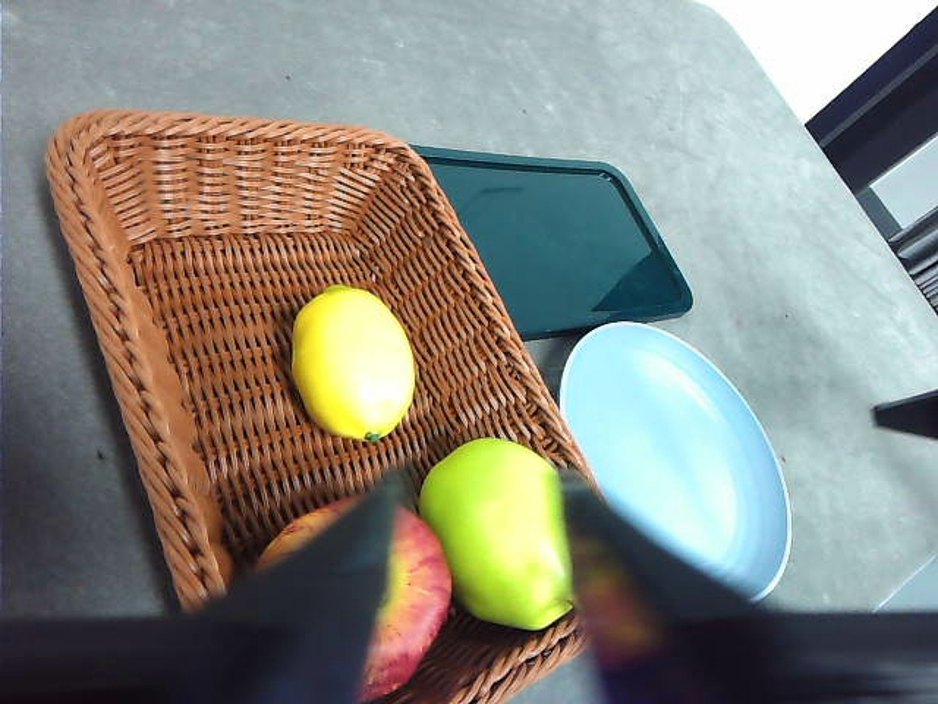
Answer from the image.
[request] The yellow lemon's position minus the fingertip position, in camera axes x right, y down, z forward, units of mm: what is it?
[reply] (-57, -22, 166)
